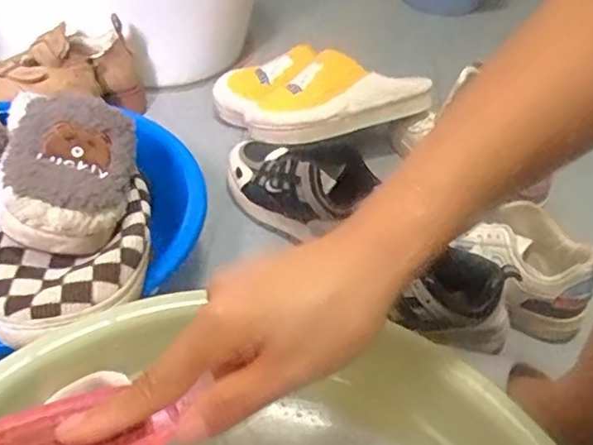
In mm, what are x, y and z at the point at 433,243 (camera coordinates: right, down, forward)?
(62, 9, 270)

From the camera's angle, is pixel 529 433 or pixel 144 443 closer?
pixel 144 443

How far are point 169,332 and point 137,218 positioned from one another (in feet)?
0.47

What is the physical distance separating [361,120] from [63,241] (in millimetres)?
428

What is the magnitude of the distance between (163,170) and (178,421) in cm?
40.3

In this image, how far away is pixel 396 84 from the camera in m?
0.77

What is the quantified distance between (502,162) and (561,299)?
36.2 centimetres

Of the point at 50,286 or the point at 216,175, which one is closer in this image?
the point at 50,286

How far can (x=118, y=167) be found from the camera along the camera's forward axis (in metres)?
0.51

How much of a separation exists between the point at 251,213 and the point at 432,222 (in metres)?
0.45

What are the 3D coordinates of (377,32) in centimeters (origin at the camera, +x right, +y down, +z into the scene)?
(16.7, -39.2, 123.3)

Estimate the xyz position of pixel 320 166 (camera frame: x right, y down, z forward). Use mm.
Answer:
(26, -62, 656)

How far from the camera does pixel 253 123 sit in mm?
754

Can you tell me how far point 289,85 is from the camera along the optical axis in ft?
2.53

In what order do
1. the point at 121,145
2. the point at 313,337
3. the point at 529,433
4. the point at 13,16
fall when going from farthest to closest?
1. the point at 13,16
2. the point at 121,145
3. the point at 529,433
4. the point at 313,337

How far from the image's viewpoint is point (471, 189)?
27.6 cm

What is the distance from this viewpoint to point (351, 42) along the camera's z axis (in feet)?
3.99

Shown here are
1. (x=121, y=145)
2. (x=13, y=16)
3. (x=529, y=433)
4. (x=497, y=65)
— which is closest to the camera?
(x=497, y=65)

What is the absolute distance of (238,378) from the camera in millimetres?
261

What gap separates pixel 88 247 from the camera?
47.5 cm

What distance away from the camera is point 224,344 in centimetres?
26.0

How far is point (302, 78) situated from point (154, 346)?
46.2 cm

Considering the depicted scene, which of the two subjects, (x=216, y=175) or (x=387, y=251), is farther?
(x=216, y=175)
